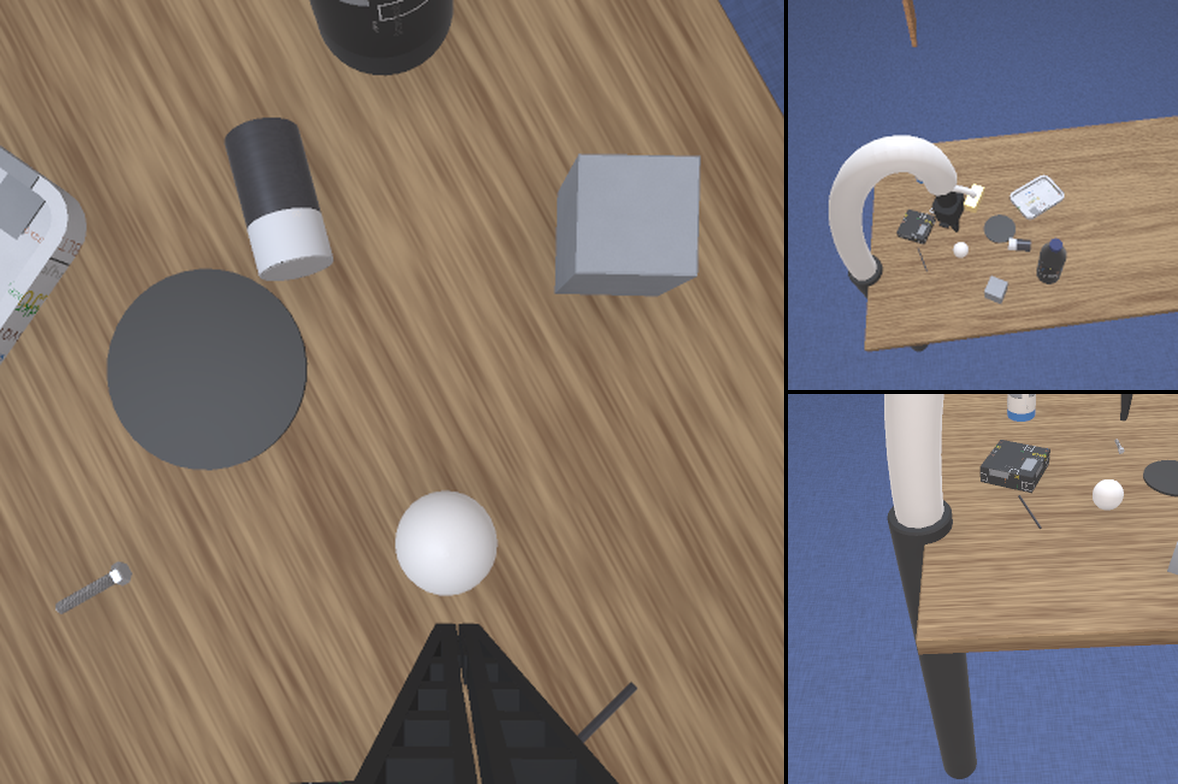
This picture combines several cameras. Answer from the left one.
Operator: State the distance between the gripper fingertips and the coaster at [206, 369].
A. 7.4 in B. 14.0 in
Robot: A.
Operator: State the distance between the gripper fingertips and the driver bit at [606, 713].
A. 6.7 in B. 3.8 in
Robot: A.
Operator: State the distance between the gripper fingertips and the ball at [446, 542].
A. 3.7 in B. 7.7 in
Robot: A.
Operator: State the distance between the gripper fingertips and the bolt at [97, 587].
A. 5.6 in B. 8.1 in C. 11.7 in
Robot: B.
